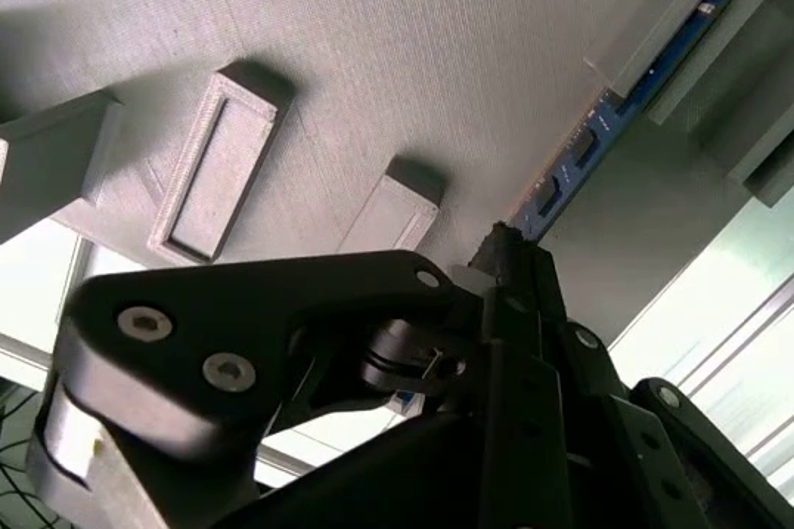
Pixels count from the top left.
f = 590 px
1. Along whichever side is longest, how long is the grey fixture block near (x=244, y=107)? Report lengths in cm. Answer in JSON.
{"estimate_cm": 5.9}
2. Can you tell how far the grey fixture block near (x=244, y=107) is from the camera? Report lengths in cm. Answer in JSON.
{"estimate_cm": 14.5}
